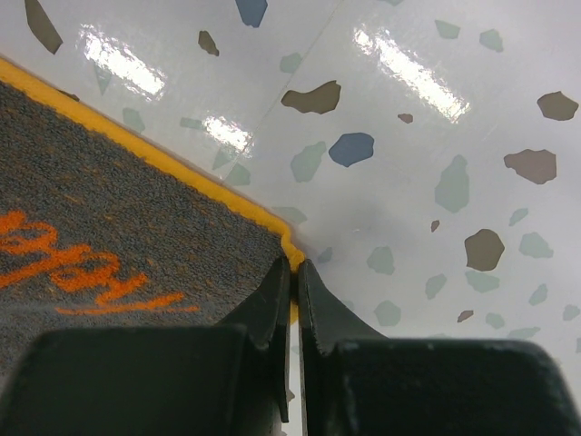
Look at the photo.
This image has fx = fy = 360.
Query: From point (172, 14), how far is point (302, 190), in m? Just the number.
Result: 0.070
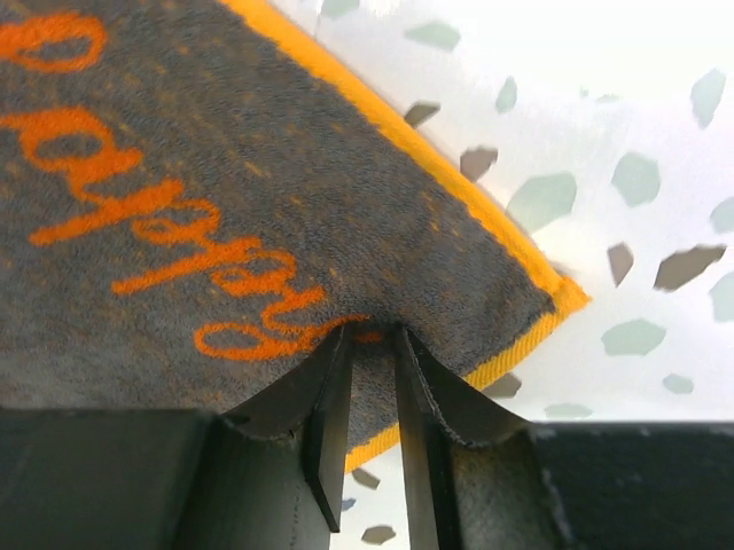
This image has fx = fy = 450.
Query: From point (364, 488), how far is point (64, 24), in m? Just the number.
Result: 0.182
